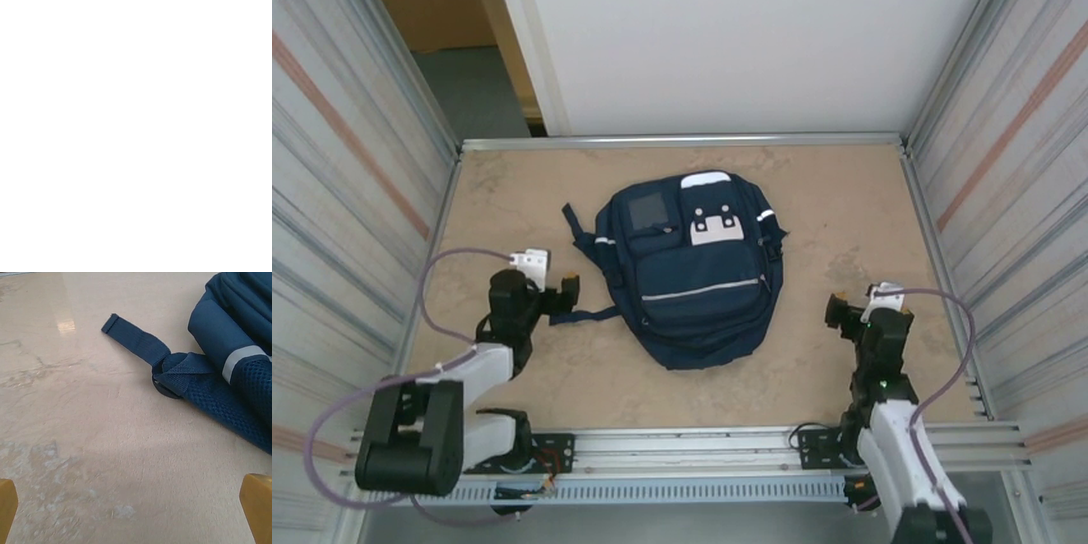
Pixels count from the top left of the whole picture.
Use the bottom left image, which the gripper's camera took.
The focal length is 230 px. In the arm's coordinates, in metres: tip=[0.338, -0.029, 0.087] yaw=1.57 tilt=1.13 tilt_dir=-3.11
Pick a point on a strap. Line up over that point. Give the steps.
Strap: pixel (135, 341)
Where the gripper would land: (135, 525)
Gap right in the picture ≈ 0.004 m
Gap up in the picture ≈ 0.166 m
Picture right, in the arm's axes = (cos(yaw), sin(yaw)) = (cos(1.57), sin(1.57)) = (0.001, 1.000)
Picture up, in the arm's axes = (-sin(yaw), cos(yaw)) = (-1.000, 0.001)
Move = gap right × picture right + gap up × picture up = 0.004 × (0.001, 1.000) + 0.166 × (-1.000, 0.001) = (-0.166, 0.004) m
New position = tip + move = (0.338, -0.029) + (-0.166, 0.004) = (0.172, -0.025) m
Distance to move = √((-0.166)² + 0.004²) = 0.166 m
Lined up before moving (within 0.02 m)? 0.166 ≥ 0.02, so no
